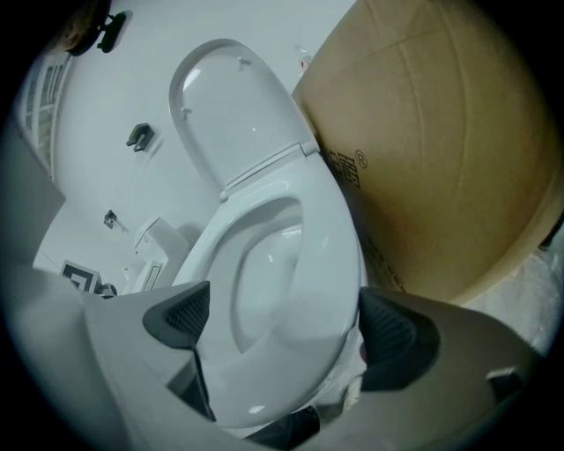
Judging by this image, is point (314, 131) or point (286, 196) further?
point (314, 131)

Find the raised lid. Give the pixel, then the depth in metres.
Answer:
(233,115), 0.334 metres

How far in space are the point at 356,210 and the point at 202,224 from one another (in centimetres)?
105.0

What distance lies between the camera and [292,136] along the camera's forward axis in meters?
0.356

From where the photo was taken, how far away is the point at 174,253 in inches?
27.94

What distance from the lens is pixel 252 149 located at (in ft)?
1.272

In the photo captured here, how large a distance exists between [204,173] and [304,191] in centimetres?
38.8

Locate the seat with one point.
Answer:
[331, 255]

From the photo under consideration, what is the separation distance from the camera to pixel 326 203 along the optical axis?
0.605ft

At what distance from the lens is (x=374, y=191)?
0.204 metres

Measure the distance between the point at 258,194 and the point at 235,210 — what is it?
80 millimetres

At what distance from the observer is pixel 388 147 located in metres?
0.121

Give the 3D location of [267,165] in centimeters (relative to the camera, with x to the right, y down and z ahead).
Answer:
(-5.0, -17.1, 37.9)

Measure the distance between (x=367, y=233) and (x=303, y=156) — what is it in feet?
0.909

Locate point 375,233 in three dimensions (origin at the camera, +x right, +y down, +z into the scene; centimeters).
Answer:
(21.4, 2.8, 27.2)

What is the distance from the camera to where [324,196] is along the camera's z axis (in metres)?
0.199

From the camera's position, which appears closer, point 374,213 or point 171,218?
point 374,213

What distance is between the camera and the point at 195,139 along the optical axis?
1.226ft

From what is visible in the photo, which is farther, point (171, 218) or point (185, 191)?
point (171, 218)
